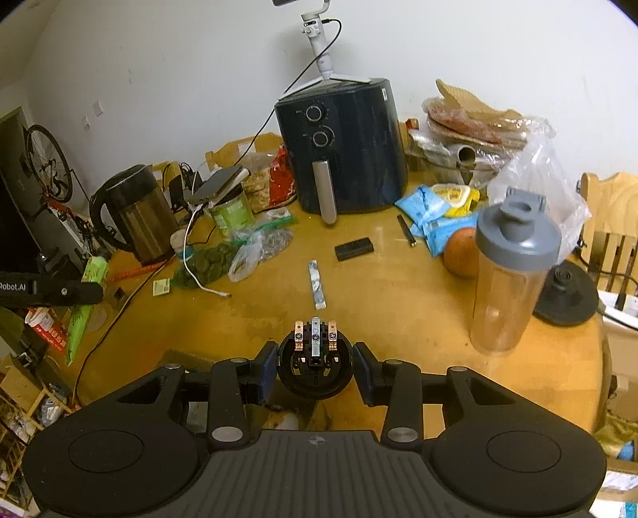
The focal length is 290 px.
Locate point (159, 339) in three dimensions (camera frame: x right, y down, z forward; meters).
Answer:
(-0.292, 0.114, 0.502)

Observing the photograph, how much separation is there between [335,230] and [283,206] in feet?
0.752

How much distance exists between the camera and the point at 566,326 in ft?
1.005

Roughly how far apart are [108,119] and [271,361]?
1.777 metres

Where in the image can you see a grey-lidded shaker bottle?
(507,275)

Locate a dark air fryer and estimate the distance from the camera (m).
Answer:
(347,148), 0.555 m

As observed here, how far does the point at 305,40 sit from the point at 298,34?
29 mm

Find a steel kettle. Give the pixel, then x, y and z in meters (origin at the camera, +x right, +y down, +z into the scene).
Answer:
(136,215), at (-0.458, -0.160, 0.660)

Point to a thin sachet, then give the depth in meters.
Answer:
(317,285), 0.494 meters

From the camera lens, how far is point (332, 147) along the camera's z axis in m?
0.559

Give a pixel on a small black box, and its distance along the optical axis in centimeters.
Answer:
(354, 249), 54.0 centimeters

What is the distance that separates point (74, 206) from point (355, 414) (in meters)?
2.316

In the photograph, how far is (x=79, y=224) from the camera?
5.305 ft

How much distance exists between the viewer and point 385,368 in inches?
4.06

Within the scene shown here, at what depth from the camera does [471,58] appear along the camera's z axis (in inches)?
22.22

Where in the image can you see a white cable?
[205,289]

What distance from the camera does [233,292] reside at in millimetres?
554

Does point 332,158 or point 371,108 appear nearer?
point 371,108

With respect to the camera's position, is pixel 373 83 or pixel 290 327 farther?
pixel 373 83

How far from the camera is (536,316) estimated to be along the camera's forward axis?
1.112 feet

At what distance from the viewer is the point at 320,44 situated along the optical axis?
495mm

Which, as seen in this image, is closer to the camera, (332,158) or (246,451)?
(246,451)

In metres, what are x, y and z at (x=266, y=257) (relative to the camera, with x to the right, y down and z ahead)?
(-0.099, -0.042, 0.609)
